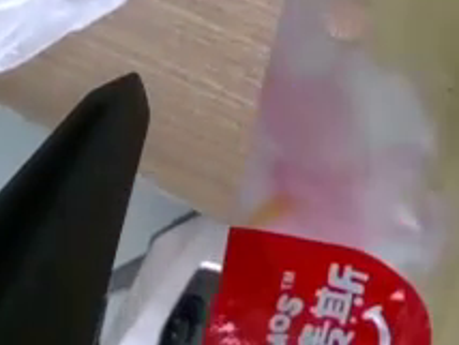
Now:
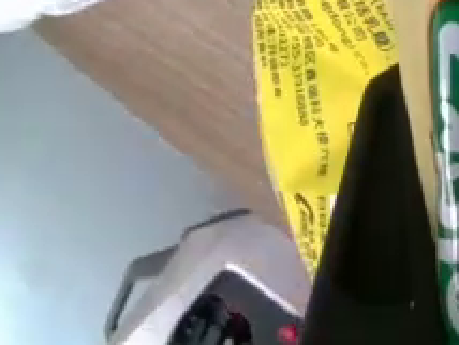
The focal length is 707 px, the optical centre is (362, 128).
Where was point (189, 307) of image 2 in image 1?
[172, 311]
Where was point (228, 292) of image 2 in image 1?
[206, 289]
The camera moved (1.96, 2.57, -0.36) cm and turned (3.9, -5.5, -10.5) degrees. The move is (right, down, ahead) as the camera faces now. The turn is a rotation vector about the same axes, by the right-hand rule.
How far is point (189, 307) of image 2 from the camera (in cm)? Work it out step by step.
In image 1: (172, 311)
Lens distortion: small
Without the rotation = (172, 311) rotated by (-3.9, 5.5, 10.5) degrees = (206, 327)
Shift in y = 327 - 307 = 20 px
Pixels from centre = 327 - 128 = 199 px
Depth = (focal length · move down - pixels from centre · move ahead) / shift = (707 · 2.57 - 199 · (-0.36)) / 20 = (1816.99 - (-71.64)) / 20 = 1888.63 / 20 = 94.4 cm
